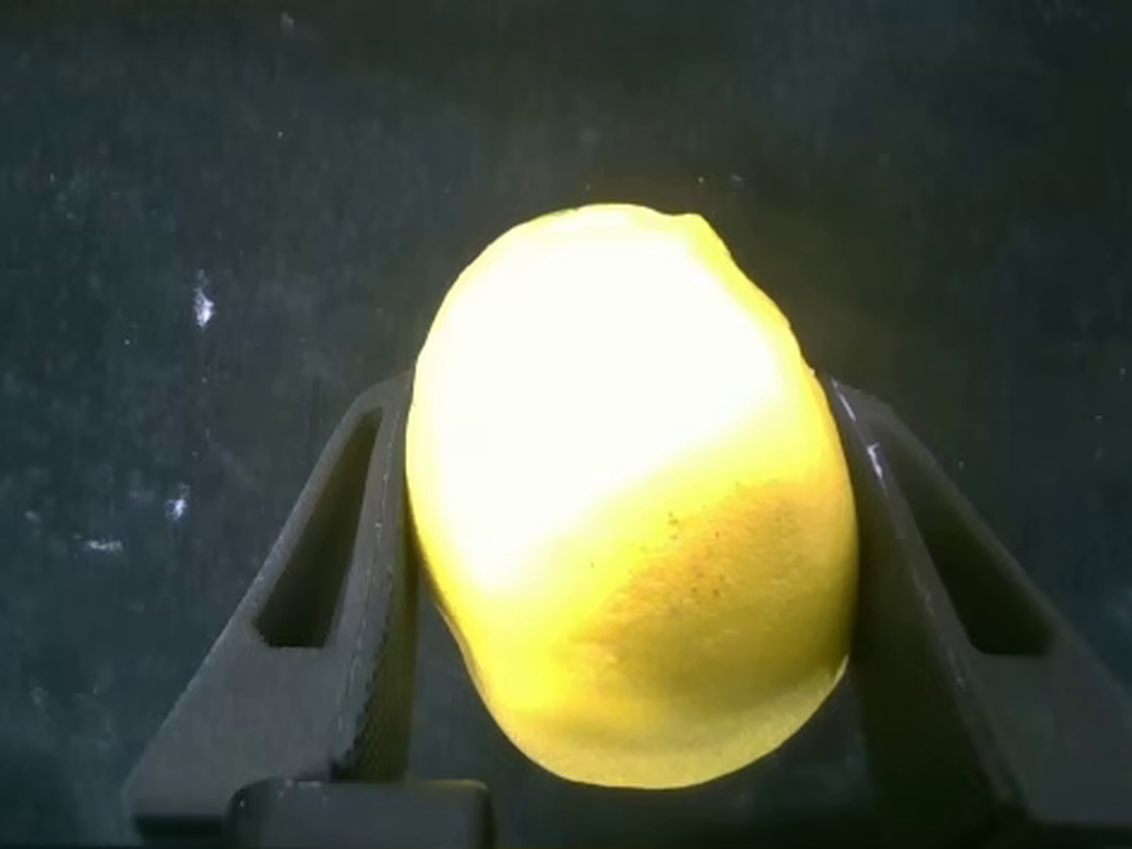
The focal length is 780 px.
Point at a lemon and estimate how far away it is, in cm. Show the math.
Position in the image: (628, 482)
Endpoints: (428, 567), (832, 425)
Span in pixels = √((832 - 428)² + (567 - 425)²) = 428 px
Real span ≈ 5.7 cm
Depth = focal length × real span / span in pixels = 780 × 5.7 / 428 = 10.4 cm
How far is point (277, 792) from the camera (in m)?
0.072
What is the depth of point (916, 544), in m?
0.100
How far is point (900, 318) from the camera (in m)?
0.128
